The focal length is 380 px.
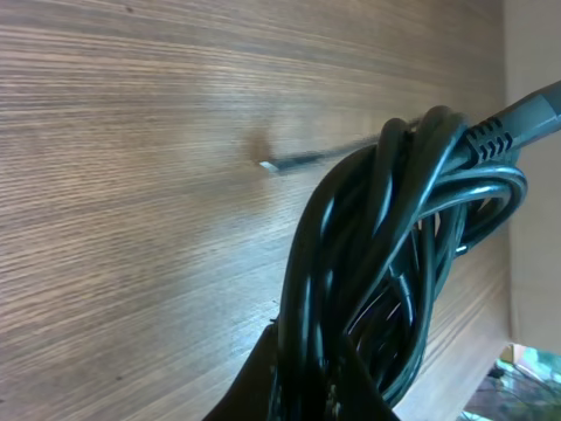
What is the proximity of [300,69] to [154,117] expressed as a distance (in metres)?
0.147

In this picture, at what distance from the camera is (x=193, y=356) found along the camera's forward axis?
10.88 inches

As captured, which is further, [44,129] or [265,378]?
[44,129]

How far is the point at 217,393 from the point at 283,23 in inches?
11.96

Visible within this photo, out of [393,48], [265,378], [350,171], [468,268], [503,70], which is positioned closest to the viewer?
[265,378]

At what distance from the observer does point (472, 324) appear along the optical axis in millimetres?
630

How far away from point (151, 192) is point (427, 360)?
0.458m

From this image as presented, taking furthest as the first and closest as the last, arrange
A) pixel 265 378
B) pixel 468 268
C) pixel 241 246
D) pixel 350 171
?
pixel 468 268 > pixel 241 246 > pixel 350 171 > pixel 265 378

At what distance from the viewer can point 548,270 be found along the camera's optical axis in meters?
0.717

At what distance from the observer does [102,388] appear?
236mm

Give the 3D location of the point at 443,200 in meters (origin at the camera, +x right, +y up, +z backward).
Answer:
(0.049, 0.003, -0.111)

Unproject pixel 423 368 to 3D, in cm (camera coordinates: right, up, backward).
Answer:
(20.1, -22.2, -51.5)

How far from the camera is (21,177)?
0.677 feet

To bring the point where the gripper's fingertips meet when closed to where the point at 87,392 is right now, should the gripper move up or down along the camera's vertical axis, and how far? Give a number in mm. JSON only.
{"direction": "down", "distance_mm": 74}

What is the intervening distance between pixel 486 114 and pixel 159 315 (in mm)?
631

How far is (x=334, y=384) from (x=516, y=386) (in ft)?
9.261

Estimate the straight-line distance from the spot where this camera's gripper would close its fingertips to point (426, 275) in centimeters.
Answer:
6.0

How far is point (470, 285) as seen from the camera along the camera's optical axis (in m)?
0.619

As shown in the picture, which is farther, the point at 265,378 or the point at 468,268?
the point at 468,268

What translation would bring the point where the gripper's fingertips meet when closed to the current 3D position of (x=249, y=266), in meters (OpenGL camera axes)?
(-0.030, -0.011, -0.212)

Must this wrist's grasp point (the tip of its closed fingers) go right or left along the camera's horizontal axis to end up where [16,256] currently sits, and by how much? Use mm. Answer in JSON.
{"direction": "left", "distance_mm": 143}

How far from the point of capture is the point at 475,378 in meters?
0.648

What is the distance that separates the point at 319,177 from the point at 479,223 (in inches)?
8.66

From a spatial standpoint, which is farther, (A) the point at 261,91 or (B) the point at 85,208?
(A) the point at 261,91

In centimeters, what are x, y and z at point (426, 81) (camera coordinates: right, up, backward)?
(19.4, 17.2, -49.1)

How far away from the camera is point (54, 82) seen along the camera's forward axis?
0.705 feet

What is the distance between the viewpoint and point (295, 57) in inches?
13.06
